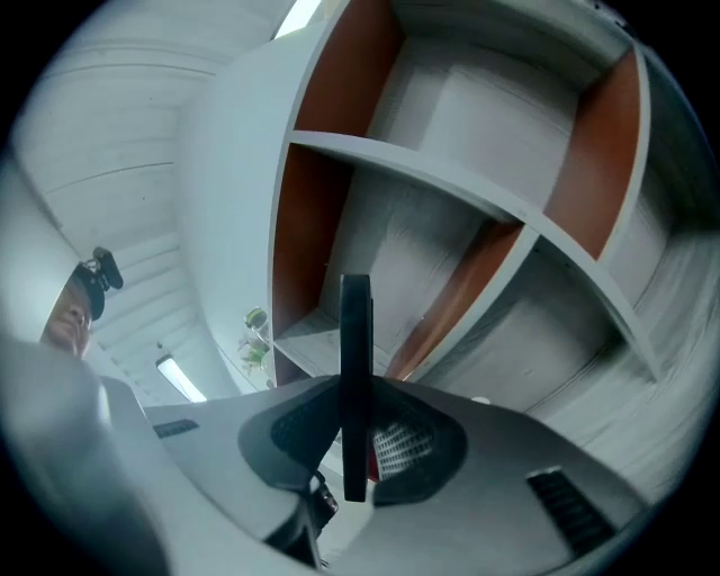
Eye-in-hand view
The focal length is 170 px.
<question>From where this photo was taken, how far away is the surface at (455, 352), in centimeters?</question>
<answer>Estimated at 26.8 centimeters.</answer>
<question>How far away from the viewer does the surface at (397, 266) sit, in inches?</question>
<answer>The camera is 10.4 inches from the surface at (397, 266).</answer>
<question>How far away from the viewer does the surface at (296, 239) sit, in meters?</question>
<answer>Close to 0.214 meters.</answer>
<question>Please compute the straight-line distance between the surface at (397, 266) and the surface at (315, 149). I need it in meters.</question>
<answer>I'd say 0.193 meters.</answer>
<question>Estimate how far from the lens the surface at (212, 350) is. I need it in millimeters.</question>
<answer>I'd estimate 1680 millimeters.</answer>
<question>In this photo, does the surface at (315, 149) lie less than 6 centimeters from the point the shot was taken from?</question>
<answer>nope</answer>
